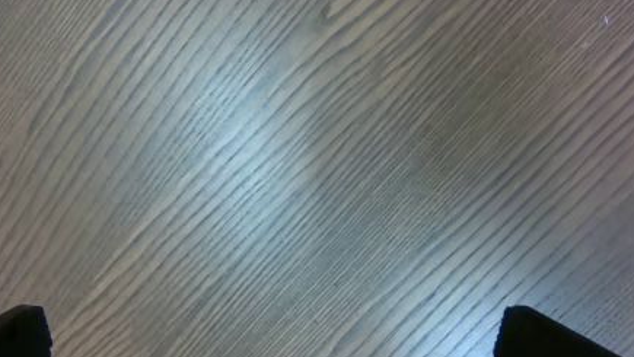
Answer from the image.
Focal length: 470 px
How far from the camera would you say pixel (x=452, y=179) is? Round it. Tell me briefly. About 34 cm.
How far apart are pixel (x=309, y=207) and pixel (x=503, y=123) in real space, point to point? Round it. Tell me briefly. It comes to 15 cm.
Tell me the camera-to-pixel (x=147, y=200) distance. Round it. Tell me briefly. Somewhere near 35 cm.
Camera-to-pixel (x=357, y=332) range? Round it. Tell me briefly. Depth: 36 cm.
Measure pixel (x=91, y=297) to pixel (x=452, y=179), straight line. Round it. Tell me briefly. Roughly 29 cm.
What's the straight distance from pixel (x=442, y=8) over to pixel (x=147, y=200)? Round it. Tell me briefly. Close to 25 cm.
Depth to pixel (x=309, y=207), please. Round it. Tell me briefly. I'd say 35 cm.
